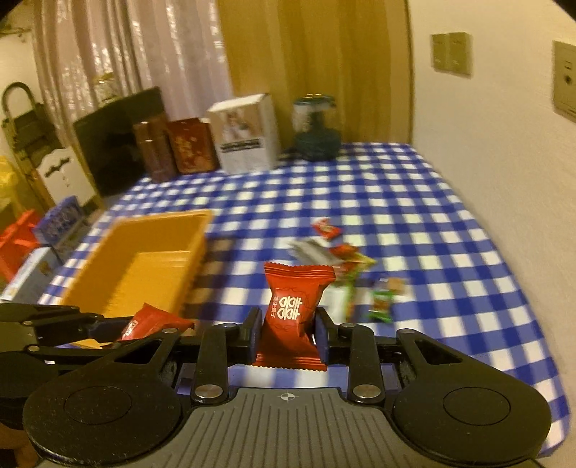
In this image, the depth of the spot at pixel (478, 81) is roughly 30.4 centimetres.
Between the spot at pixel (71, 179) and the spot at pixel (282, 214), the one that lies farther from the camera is the spot at pixel (71, 179).
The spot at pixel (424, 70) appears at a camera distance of 50.2 centimetres.
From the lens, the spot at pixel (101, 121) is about 75.8 centimetres away.
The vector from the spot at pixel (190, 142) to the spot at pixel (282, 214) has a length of 37.6 centimetres.
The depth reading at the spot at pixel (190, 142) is 66.1 centimetres.
